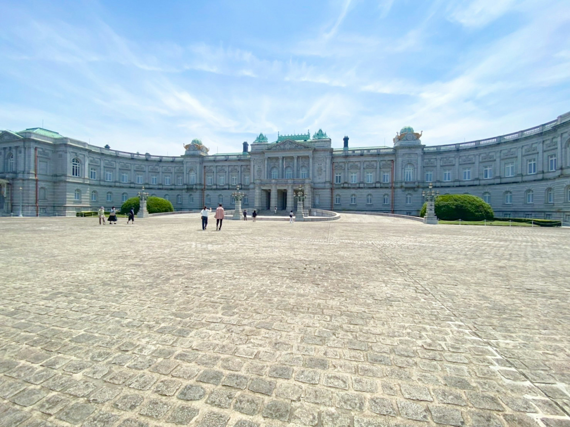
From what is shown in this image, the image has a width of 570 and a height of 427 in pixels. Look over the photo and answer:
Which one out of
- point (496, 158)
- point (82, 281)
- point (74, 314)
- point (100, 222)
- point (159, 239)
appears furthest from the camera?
point (496, 158)

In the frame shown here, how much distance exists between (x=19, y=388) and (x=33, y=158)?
64.5m

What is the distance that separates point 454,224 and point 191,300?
3378 cm

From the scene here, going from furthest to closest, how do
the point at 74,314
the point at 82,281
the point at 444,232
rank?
the point at 444,232 > the point at 82,281 > the point at 74,314

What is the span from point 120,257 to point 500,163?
59.5 meters

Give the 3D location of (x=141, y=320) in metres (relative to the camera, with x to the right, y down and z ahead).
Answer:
(-2.27, 1.70, 4.26)

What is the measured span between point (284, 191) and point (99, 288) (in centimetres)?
5512

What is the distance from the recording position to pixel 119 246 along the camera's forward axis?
11.2 metres

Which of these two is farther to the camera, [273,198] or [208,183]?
[208,183]

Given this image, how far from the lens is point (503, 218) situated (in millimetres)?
37144

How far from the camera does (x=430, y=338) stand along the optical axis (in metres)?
3.80

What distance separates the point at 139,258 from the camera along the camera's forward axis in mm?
8799

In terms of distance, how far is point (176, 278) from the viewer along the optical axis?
258 inches

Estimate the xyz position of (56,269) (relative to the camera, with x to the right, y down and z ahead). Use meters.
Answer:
(-6.18, 1.52, 7.26)

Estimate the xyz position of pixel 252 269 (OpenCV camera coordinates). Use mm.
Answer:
(-891, 1568, 7470)

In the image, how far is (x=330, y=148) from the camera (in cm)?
5927

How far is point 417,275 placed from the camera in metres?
7.04

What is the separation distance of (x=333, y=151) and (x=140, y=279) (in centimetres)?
5808

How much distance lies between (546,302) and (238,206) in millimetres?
34935

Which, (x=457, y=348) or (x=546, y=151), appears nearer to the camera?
(x=457, y=348)

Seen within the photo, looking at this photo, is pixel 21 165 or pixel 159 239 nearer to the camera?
pixel 159 239

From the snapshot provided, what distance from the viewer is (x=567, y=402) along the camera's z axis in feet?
8.62

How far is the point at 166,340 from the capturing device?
3.67 metres
